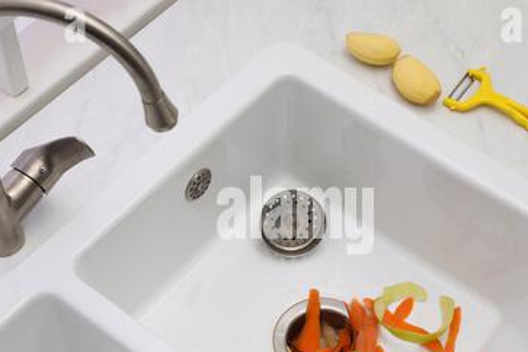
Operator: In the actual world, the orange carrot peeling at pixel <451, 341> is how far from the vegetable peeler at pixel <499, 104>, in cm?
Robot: ~30.2 centimeters.
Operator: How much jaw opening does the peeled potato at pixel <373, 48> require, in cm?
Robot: ~3.8 centimeters.
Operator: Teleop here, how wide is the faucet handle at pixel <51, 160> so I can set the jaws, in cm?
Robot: ~4.1 centimeters.
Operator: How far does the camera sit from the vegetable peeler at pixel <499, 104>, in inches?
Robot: ~72.5 inches.
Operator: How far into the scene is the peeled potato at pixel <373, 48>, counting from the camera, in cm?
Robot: ~185.7 centimeters.
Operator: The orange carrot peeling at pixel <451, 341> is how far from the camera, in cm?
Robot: ~181.8 centimeters.
